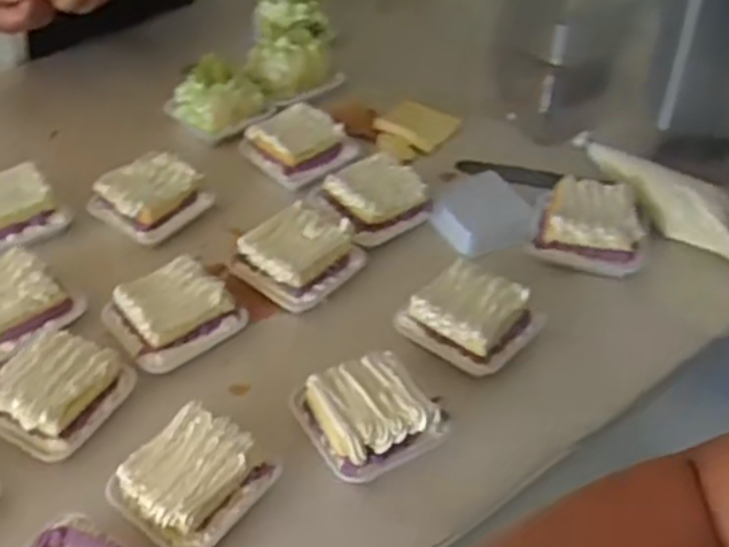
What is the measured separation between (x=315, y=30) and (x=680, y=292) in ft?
1.53

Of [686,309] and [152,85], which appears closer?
[686,309]

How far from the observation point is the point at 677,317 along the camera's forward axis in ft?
2.50

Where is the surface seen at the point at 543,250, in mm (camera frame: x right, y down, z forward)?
(160, -21, 795)

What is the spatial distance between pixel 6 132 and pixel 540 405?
0.77 m

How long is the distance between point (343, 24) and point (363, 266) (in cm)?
44.7

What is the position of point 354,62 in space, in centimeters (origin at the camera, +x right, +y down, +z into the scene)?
(-1.4, -28.4, 116.5)

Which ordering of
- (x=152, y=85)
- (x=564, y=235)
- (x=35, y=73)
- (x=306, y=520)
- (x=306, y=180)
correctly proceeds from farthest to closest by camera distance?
(x=152, y=85) → (x=35, y=73) → (x=306, y=180) → (x=564, y=235) → (x=306, y=520)

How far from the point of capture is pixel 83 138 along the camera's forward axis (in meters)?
1.15

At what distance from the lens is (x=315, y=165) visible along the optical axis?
2.885 ft

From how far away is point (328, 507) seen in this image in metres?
0.64

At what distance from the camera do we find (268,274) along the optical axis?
0.74 metres

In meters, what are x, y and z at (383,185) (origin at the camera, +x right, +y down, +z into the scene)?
(0.017, -0.079, 0.785)

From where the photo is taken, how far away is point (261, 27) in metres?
1.06

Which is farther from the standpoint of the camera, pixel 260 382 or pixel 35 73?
pixel 35 73

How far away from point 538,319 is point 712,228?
19.2 cm

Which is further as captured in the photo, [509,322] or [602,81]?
[602,81]

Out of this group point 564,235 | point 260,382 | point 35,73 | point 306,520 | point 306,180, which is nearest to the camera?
point 306,520

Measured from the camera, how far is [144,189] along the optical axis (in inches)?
31.90

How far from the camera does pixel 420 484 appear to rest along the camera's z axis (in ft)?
2.15

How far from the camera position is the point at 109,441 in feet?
2.15

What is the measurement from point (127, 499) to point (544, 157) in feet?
1.84

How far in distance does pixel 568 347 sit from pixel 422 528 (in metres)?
0.20
